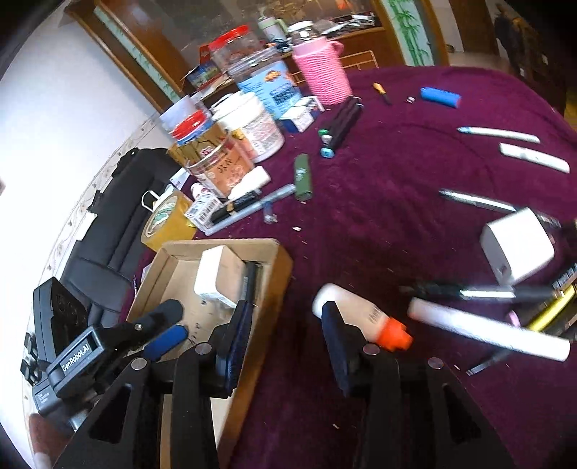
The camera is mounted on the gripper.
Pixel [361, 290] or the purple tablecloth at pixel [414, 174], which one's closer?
Pixel [361, 290].
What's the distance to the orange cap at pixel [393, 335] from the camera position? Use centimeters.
12.3 centimeters.
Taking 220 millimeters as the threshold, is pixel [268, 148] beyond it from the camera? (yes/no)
Yes.
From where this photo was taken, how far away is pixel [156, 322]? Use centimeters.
13.3 centimeters.
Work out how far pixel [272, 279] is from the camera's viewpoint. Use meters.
0.173 meters.
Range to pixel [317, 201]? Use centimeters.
24.2 centimeters.
